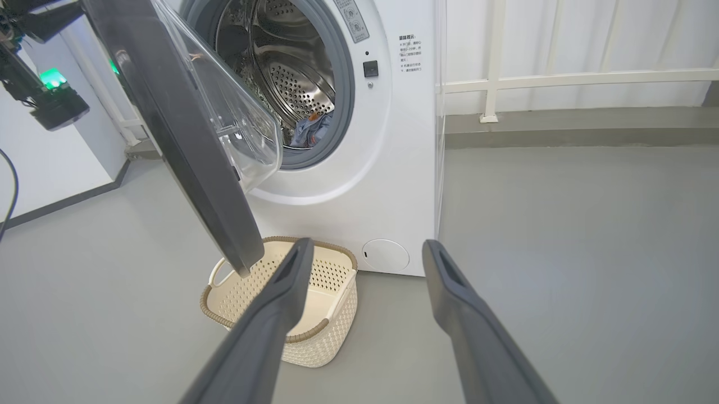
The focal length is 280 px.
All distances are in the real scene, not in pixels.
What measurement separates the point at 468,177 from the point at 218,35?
0.807 meters

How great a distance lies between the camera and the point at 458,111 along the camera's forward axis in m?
1.134

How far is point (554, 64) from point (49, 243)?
6.849 feet

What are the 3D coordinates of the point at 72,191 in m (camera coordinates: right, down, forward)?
(-1.432, -0.054, 1.331)

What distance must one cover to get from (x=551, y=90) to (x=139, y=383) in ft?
5.043

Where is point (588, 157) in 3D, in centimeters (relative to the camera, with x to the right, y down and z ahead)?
(79.4, -15.3, 93.2)

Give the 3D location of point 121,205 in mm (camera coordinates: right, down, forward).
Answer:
(-1090, 15, 1248)

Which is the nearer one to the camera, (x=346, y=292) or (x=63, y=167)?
(x=346, y=292)

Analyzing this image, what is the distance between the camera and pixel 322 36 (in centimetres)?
39.1

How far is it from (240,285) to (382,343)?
31.4 centimetres

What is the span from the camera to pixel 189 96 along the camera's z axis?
204 millimetres

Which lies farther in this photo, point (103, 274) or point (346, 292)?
point (103, 274)

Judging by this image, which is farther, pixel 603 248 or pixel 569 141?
pixel 569 141

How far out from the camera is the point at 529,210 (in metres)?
0.752

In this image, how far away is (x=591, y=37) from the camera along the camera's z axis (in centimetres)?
92.8

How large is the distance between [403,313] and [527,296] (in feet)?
0.805

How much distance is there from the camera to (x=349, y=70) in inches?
16.24

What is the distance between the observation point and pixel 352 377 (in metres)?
0.463

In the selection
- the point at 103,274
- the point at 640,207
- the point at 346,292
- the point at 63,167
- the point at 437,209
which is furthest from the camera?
the point at 63,167

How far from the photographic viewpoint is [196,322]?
617mm

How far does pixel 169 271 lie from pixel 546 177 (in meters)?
1.179

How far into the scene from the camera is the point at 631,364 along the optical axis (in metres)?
0.406

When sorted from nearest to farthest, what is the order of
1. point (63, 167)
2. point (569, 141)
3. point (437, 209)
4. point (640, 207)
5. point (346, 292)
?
point (346, 292) → point (437, 209) → point (640, 207) → point (569, 141) → point (63, 167)
